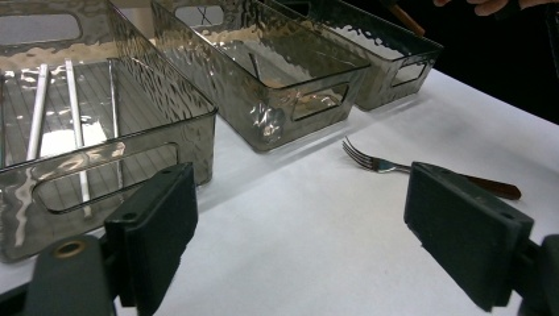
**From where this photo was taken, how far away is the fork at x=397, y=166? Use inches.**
12.3 in

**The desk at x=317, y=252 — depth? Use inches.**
8.8 in

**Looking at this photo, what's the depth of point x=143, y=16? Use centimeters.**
37.9 cm

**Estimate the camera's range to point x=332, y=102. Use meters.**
0.361 m

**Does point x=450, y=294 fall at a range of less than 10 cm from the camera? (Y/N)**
N

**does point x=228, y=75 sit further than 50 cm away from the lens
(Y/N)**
N

